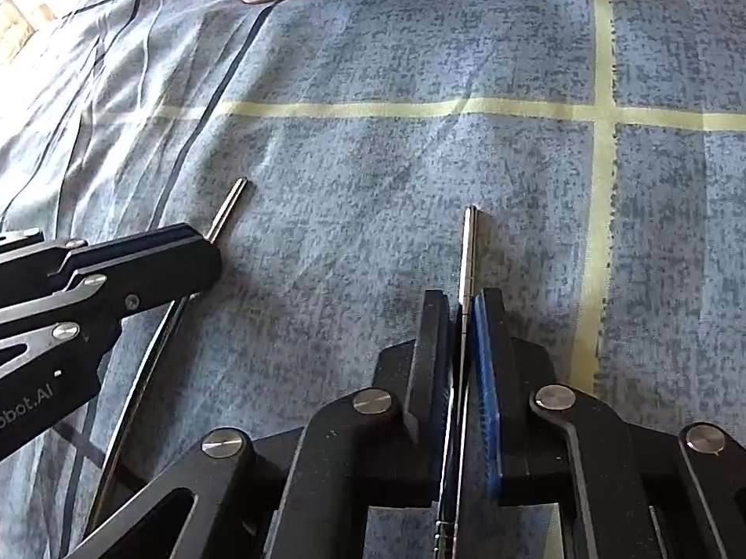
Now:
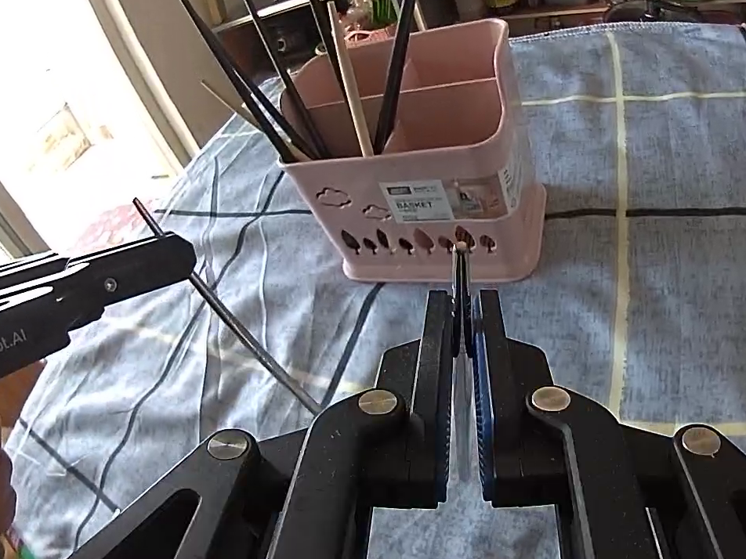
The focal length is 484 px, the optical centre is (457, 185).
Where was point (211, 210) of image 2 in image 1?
out of view
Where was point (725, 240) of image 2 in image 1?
out of view
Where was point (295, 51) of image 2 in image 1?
out of view
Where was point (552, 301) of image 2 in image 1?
out of view
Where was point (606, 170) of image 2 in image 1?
out of view
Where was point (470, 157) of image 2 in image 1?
out of view
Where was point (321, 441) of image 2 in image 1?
on the gripper
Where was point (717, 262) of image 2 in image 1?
out of view
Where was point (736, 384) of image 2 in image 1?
out of view
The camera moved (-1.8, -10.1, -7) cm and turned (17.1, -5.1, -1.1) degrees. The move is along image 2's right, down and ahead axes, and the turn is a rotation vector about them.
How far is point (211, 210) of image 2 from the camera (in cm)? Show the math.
In image 1: out of view, so can't triangulate
Depth ≈ 48.2 cm
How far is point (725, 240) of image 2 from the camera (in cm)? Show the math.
In image 1: out of view, so can't triangulate
Depth ≈ 27.9 cm
